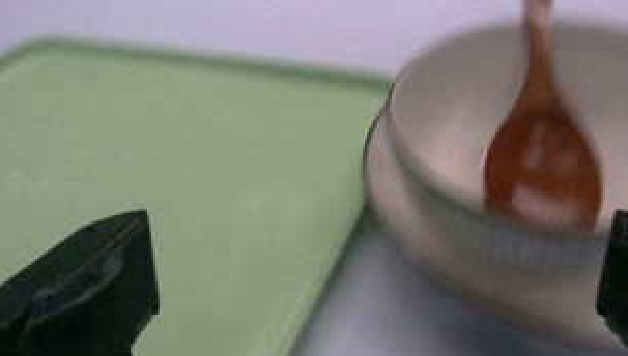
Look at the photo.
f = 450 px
Could you estimate how far the surface at 1,38 is from the camera (mm)? Digits only.
Answer: 480
How far is the surface at 471,311 away from the surface at 322,17 (mm)? Digits only.
Answer: 291
Of the surface at 322,17 and the surface at 471,311, which is a longer way from the camera?
Answer: surface at 322,17
How far would I have to move to get from the surface at 1,38 to the surface at 164,189 in a straight line (mm)? Digits only.
Answer: 351
When you look at this photo, can you tell me which of the two, the surface at 523,241 or the surface at 123,15, is positioned farther away from the camera that took it?
Answer: surface at 123,15
The surface at 164,189 vs the surface at 421,201: is the first one nearer the camera? Return a boolean.
Answer: False
